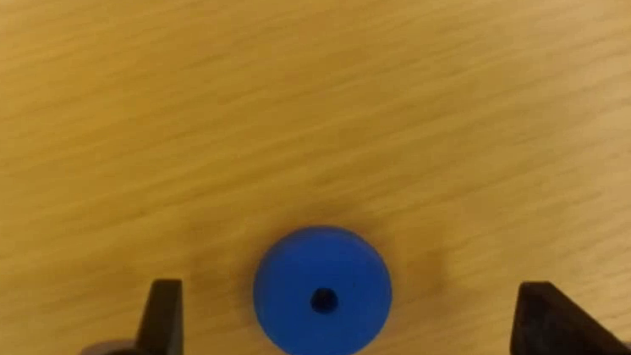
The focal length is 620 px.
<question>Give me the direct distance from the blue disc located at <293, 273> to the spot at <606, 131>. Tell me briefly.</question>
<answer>Around 9.7 cm.</answer>
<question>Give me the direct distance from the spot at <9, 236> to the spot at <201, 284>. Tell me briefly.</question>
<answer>Around 5.5 cm.</answer>
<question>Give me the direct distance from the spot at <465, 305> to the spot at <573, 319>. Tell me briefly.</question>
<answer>Around 5.0 cm.</answer>
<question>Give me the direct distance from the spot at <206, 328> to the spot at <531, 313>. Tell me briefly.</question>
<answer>Around 8.6 cm.</answer>
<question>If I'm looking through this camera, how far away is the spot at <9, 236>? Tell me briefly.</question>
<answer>Around 16.2 cm.</answer>
